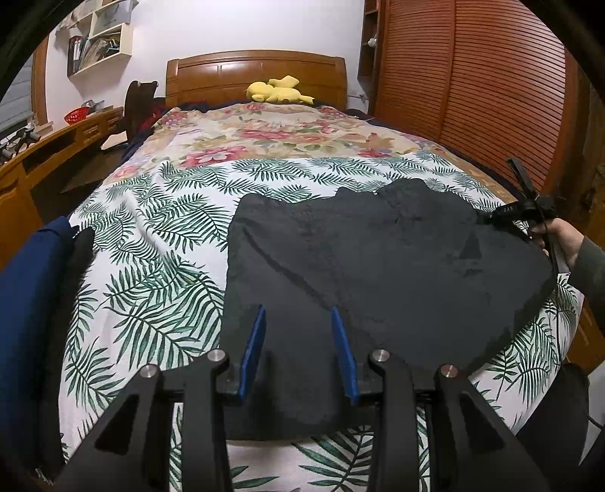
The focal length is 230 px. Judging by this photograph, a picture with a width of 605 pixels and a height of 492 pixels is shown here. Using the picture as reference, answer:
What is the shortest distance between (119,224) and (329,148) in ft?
2.200

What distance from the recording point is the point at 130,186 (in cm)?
44.8

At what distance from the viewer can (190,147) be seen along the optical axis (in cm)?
72.0

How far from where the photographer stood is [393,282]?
229 millimetres

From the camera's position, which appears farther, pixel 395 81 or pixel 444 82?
pixel 395 81

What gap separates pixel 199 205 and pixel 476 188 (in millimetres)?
732

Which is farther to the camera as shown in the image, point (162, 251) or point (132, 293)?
point (162, 251)

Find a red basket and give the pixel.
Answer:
(76, 114)

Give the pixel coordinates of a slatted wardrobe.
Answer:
(473,87)

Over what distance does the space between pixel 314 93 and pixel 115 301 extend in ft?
6.243

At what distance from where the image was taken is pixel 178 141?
0.802 m

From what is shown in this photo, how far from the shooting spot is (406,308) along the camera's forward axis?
0.666ft

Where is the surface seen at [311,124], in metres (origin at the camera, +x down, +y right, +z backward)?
(-0.670, 0.056, -1.092)

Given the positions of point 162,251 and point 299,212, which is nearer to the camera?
point 162,251

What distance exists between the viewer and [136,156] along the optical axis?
695 mm

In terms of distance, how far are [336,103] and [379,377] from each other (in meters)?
2.044

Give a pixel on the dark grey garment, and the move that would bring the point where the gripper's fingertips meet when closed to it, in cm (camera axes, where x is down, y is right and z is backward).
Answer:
(377, 273), offset (-1.2, 8.3, -10.9)

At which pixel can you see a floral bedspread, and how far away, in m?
(265, 132), 0.920 m

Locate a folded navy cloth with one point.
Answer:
[26, 303]

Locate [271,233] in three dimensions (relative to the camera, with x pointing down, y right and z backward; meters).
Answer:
(-0.022, -0.034, -0.276)

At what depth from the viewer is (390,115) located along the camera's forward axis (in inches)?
52.09

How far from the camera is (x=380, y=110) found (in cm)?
140.3

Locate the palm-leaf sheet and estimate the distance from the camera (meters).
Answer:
[158,242], 0.270 meters
